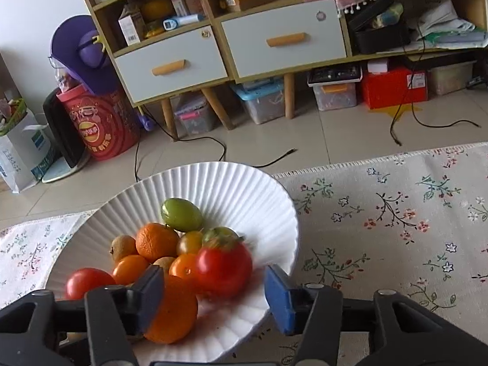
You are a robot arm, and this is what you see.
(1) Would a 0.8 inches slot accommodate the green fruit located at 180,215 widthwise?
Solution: No
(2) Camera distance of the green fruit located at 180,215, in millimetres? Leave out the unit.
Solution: 264
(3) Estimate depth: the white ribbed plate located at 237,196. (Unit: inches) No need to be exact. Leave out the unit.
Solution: 11
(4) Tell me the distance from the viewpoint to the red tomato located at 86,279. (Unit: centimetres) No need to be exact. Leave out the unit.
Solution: 22
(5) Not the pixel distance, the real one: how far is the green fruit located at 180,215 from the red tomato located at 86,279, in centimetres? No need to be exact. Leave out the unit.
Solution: 9
